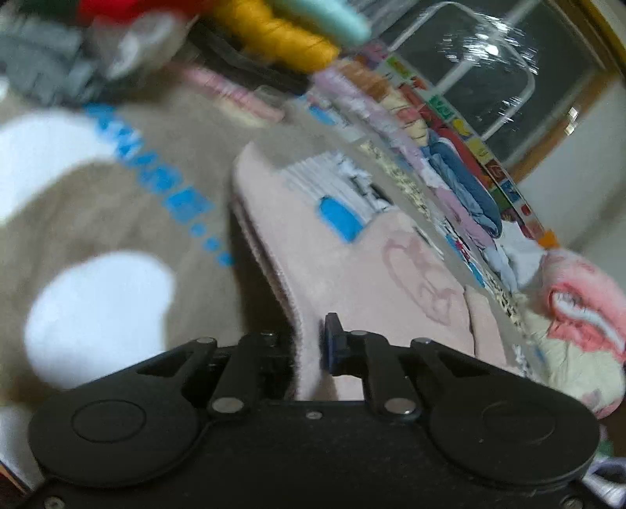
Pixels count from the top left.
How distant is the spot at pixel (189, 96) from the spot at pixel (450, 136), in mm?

Straight line: 1605 millimeters.

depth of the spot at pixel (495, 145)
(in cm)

Depth: 148.5 centimeters.

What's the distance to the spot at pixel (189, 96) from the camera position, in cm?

Roughly 27.5 centimeters from the viewpoint.

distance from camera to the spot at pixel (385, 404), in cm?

It's roughly 6.1 centimeters from the lens.

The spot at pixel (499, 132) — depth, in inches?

56.6 inches, roughly.

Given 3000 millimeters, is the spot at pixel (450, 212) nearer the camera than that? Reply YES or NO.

YES

